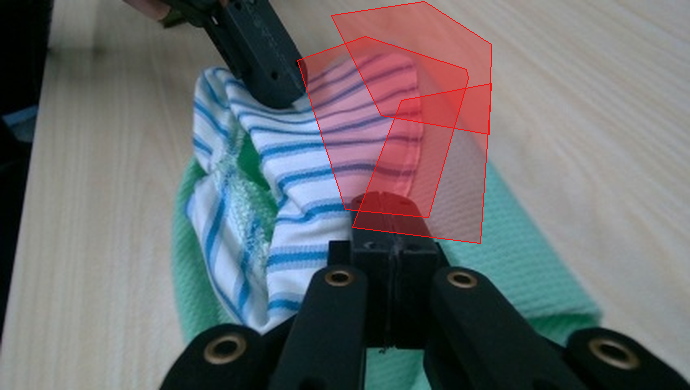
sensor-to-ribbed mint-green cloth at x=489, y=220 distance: 10.9 cm
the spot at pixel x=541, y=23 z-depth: 21.9 cm
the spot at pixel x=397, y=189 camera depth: 13.5 cm
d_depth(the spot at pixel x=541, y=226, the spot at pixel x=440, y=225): 3.2 cm
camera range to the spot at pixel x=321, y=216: 11.6 cm
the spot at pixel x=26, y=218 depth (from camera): 18.5 cm
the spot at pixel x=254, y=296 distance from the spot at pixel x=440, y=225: 6.1 cm
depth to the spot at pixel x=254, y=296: 10.5 cm
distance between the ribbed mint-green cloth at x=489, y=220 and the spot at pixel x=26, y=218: 22.5 cm
